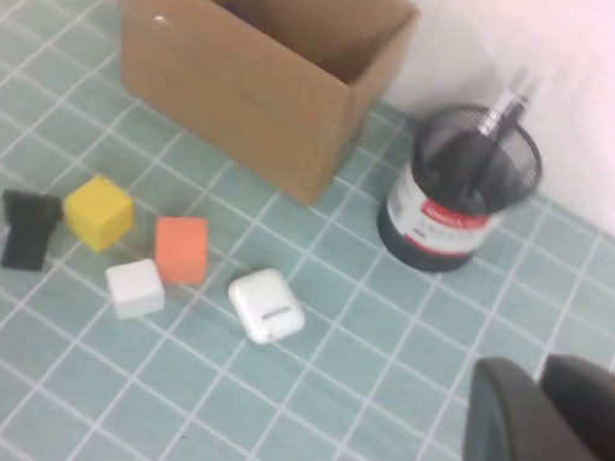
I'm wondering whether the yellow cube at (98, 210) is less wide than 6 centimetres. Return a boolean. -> true
